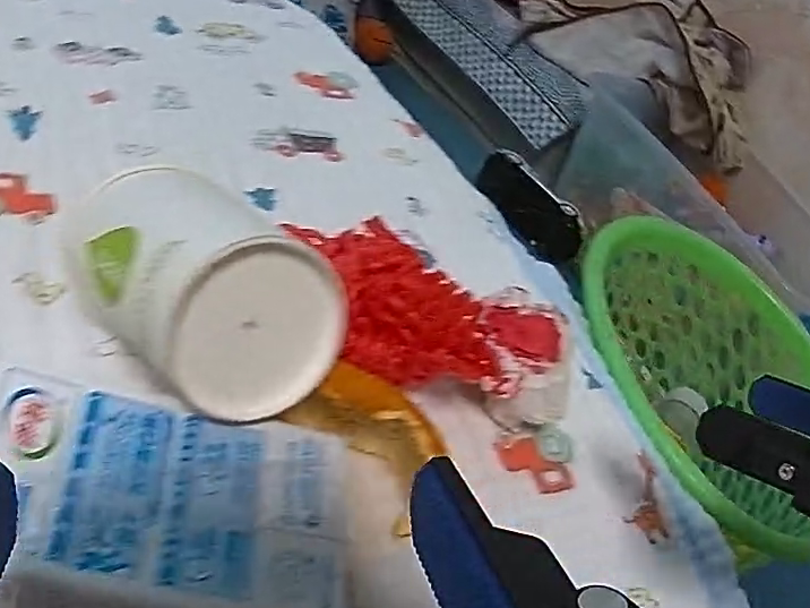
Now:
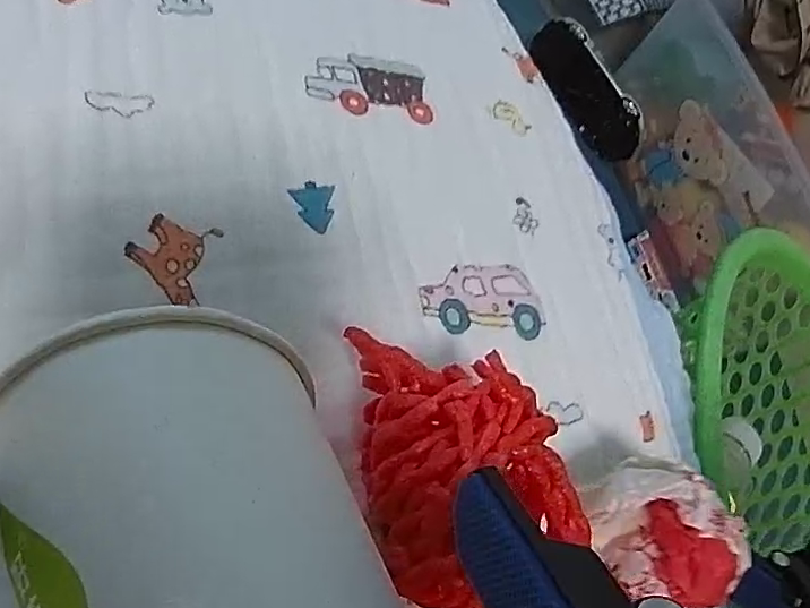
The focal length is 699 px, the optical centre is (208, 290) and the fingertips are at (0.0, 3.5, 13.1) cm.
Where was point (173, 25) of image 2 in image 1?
[166, 114]
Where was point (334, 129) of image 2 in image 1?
[273, 163]
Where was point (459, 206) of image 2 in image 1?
[362, 201]
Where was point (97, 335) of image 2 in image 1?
[145, 171]
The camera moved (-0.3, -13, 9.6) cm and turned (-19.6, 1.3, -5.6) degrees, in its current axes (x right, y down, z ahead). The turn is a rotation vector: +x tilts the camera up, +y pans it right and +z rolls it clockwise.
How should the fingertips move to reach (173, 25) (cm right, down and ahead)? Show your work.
Match in image 1: (166, 114)
Lens distortion: small
Corrected for the turn = (166, 114) rotated by (19.6, -1.3, 5.6) degrees = (175, -182)
Shift in y = -182 - 25 = -207 px
Pixels from centre = -182 - 290 = -472 px
Depth = (focal length * move down - pixels from centre * move ahead) / shift = (699 * (-13) - (-472) * 9.6) / (-207) = (-9087 - (-4531.2)) / (-207) = -4555.8 / (-207) = 22.0 cm
Right of the camera ~ -1.2 cm
Down from the camera ~ -8.8 cm
Offset = (right, down, depth) - fingertips = (-1.2, -8.8, 22.0) - (0.0, 3.5, 13.1) = (-1.2, -12.3, 8.9) cm
Between the fingers? no
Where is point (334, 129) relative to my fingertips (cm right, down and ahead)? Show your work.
Match in image 1: (273, 163)
Lens distortion: small
Corrected for the turn = (273, 163) rotated by (19.6, -1.3, 5.6) degrees = (291, -103)
Shift in y = -103 - 129 = -232 px
Pixels from centre = -103 - 290 = -393 px
Depth = (focal length * move down - pixels from centre * move ahead) / shift = (699 * (-13) - (-393) * 9.6) / (-232) = (-9087 - (-3772.8)) / (-232) = -5314.2 / (-232) = 22.9 cm
Right of the camera = (x - centre x) * depth / focal length = (334 - 208) * 22.9 / 699 = 4.1 cm
Down from the camera = (y - centre y) * depth / focal length = (129 - 290) * 22.9 / 699 = -5.3 cm
Offset = (right, down, depth) - fingertips = (4.1, -5.3, 22.9) - (0.0, 3.5, 13.1) = (4.1, -8.8, 9.8) cm
Between the fingers? no
